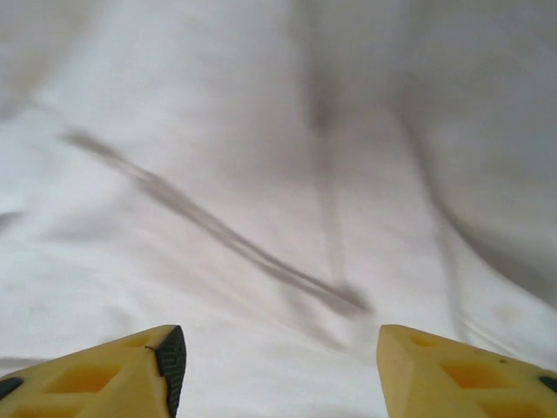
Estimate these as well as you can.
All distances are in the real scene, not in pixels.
Prompt: How far apart, point to point, are the spot at x=92, y=74 and the spot at x=313, y=275? Roughly is fine.
Response: ~167 mm

Prompt: distance from camera to the spot at x=92, y=74? Roughly is fine.
Response: ~194 mm

Prompt: How far is the spot at x=328, y=78 from me, looking through this camera? Roughly is fine.
Response: ~151 mm

Prompt: camera to the spot at x=494, y=43 distance pls
Roughly is fine.
Response: ~128 mm

Prompt: Please tell me the depth of the spot at x=313, y=275 as seen from the camera. Roughly is fine.
Response: ~165 mm

Prompt: What distance is the spot at x=210, y=187 from the camera at? Roughly is fine.
Response: ~178 mm

Prompt: Say the depth of the spot at x=347, y=67. Roughly is fine.
Response: ~147 mm

